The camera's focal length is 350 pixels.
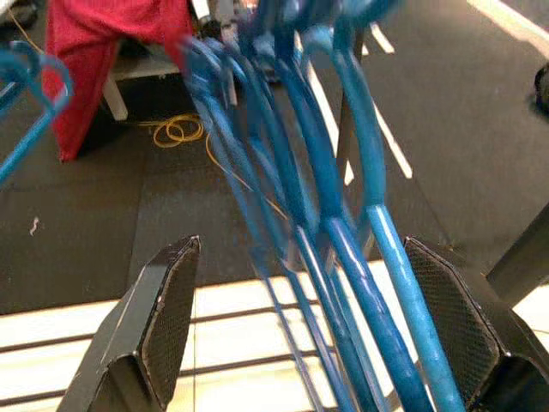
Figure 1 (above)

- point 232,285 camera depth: 87.6 cm.
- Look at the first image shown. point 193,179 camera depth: 108.4 cm.
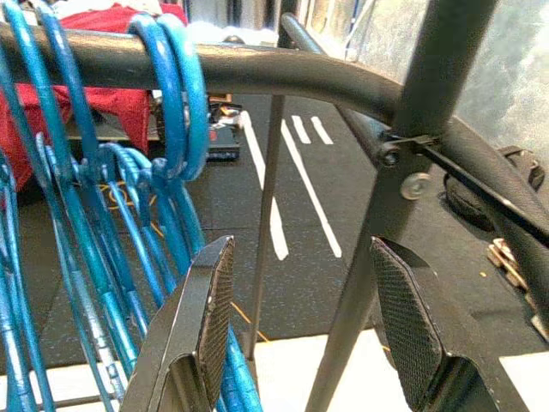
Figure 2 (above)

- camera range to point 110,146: 17.6 cm.
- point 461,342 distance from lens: 6.7 cm.
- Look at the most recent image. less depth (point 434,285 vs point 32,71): Point 434,285.
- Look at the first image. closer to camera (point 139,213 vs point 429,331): Point 429,331.
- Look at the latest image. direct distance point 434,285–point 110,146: 16.3 cm.
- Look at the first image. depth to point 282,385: 76.9 cm.
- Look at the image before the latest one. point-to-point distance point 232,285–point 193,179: 38.2 cm.
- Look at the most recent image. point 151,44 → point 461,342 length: 11.7 cm.
